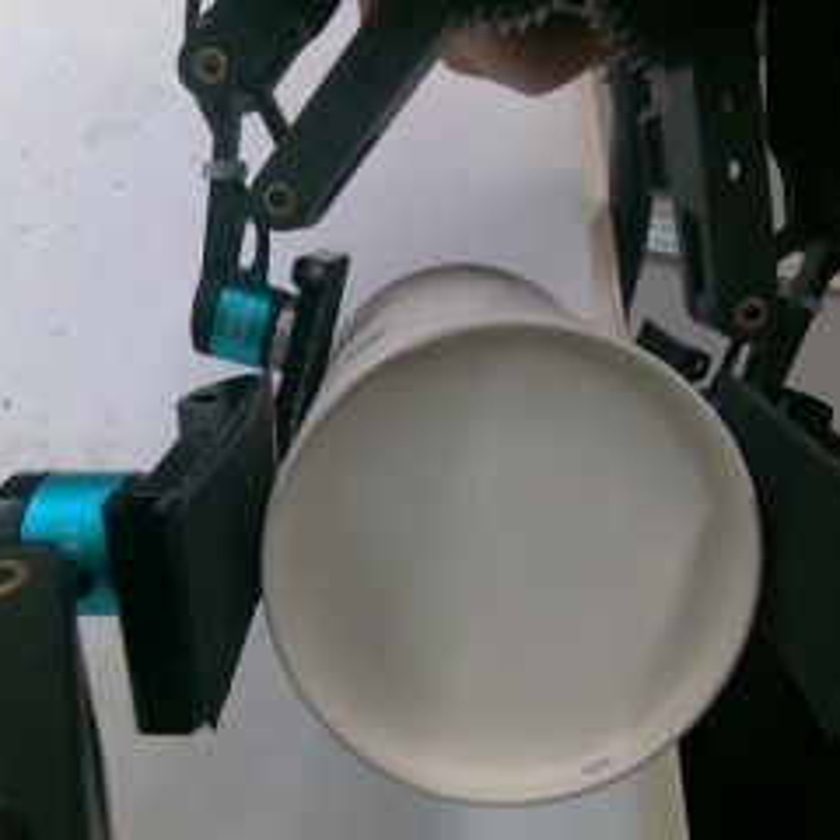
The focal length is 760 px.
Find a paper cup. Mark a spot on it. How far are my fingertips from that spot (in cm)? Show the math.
Where the fingertips would meet: at (492, 469), depth ≈ 11.4 cm
Paper cup: at (512, 537), depth ≈ 8.5 cm
Ahead = object depth − fingertip depth = 8.5 − 11.4 = -2.9 cm
Right of the fingertips ≈ 0.0 cm
Down from the fingertips ≈ 0.6 cm
Straight-line distance = √(ahead² + right² + down²) = √((-2.9)² + 0.0² + 0.6²) = 3.0 cm
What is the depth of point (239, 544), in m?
0.088
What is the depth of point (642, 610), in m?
0.086
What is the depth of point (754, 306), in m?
0.129
